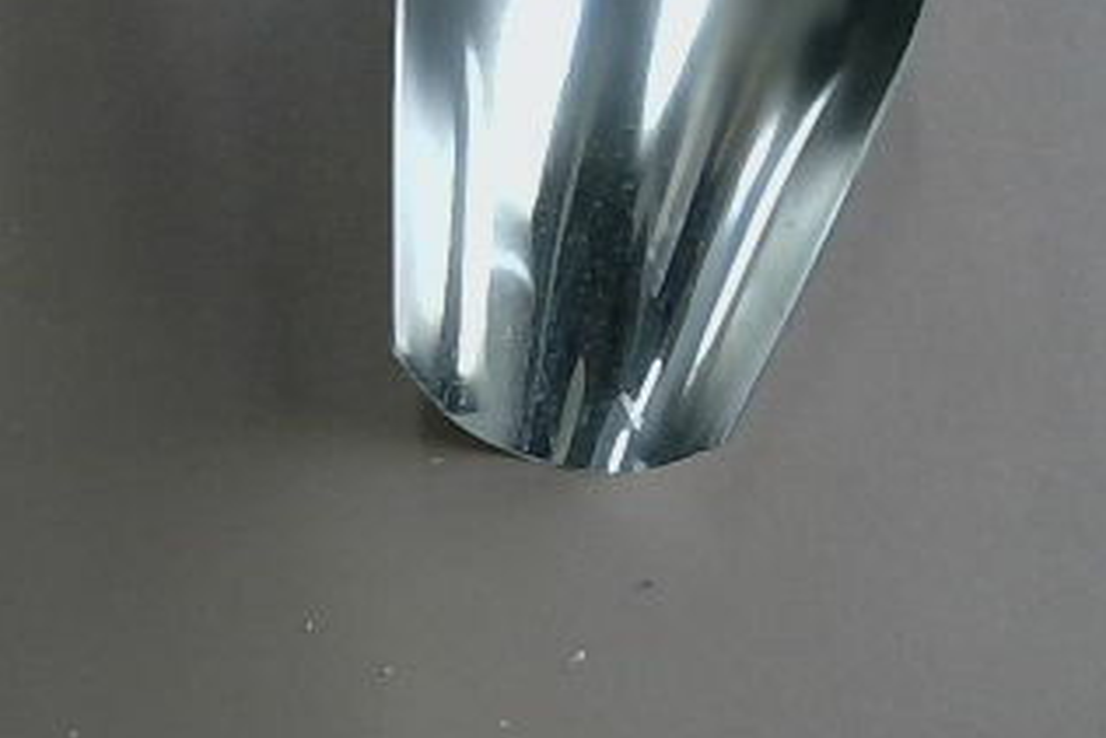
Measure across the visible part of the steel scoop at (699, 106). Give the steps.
True size ≈ 9.2 cm
Edges: (393, 106), (887, 106)
Size in pixels = 887 - 393 = 494 px
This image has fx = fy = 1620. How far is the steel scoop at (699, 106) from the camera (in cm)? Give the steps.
Depth = focal length × true size / size in pixels = 1620 × 9.2 / 494 = 30.2 cm
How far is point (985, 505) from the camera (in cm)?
33.4
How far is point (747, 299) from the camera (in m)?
0.309
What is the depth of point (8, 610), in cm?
33.7
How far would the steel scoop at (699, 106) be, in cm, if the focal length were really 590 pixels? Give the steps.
Depth = focal length × true size / size in pixels = 590 × 9.2 / 494 = 11.0 cm
